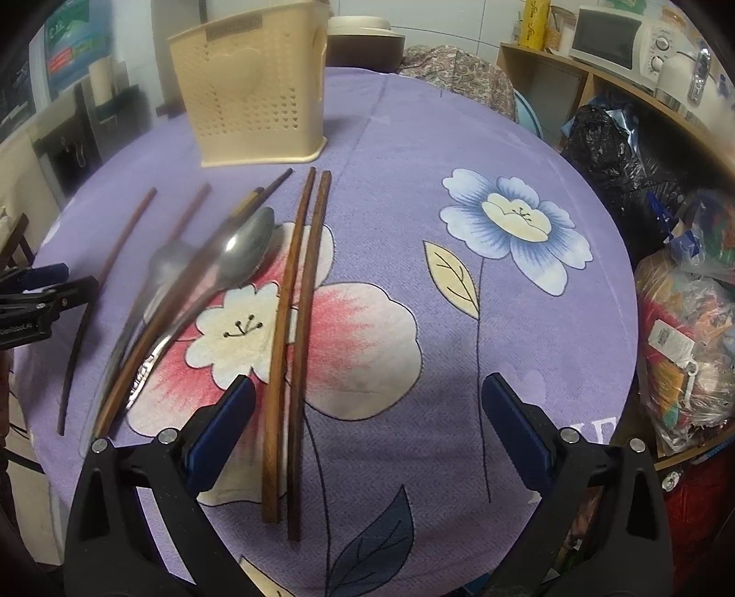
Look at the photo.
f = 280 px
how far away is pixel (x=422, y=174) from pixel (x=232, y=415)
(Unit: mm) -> 230mm
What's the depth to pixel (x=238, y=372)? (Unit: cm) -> 12cm
